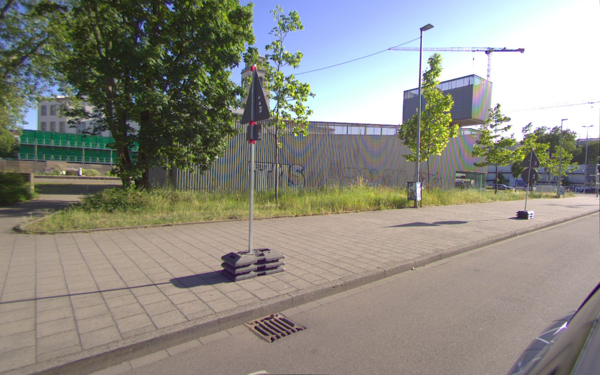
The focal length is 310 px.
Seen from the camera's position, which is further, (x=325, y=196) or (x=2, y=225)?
(x=325, y=196)

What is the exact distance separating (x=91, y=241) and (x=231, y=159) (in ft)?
43.5

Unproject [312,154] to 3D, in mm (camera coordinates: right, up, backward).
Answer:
(1190, 2029, -22595)

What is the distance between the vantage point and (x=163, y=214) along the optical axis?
9.34m

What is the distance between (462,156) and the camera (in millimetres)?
34528

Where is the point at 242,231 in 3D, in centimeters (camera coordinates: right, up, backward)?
(-131, -113, -763)

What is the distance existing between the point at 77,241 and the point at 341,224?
6.41 meters

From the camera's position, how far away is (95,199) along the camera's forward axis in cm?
1020

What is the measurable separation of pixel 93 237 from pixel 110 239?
0.48m

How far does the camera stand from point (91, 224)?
742cm

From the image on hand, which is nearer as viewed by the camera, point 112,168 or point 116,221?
point 116,221

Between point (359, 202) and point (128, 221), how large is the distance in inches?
356

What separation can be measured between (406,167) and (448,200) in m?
10.7

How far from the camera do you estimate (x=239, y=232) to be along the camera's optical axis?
24.7 feet

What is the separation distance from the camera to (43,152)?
197 feet

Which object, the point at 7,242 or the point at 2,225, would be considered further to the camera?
the point at 2,225

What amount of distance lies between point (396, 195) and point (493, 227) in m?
5.78

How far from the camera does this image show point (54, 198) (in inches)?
501

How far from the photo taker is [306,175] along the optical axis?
22.4 metres

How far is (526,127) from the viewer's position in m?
34.7

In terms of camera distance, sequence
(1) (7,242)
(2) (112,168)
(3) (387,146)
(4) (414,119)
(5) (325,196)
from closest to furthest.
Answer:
(1) (7,242) < (2) (112,168) < (5) (325,196) < (4) (414,119) < (3) (387,146)

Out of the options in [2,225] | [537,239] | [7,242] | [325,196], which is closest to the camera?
[7,242]

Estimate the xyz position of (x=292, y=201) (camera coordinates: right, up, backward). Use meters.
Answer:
(-0.15, -0.66, -12.43)
